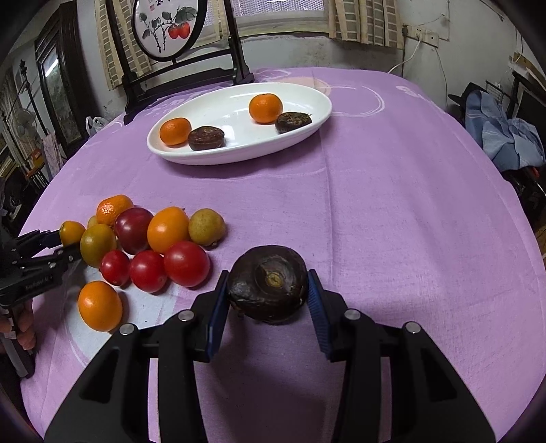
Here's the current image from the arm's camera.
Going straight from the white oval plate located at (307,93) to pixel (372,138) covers 135 millimetres.
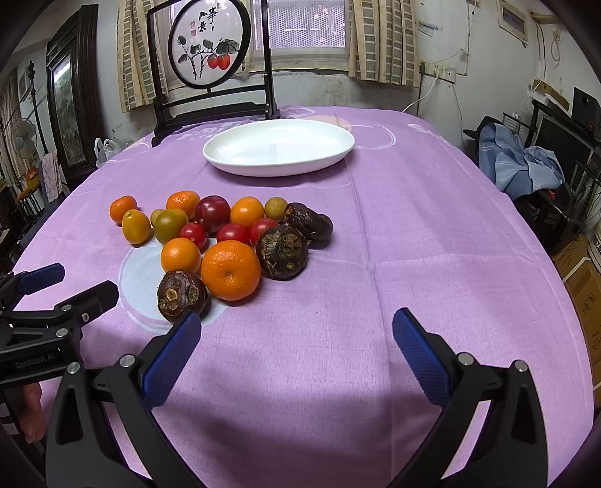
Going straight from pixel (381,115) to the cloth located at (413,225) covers 465 millimetres.
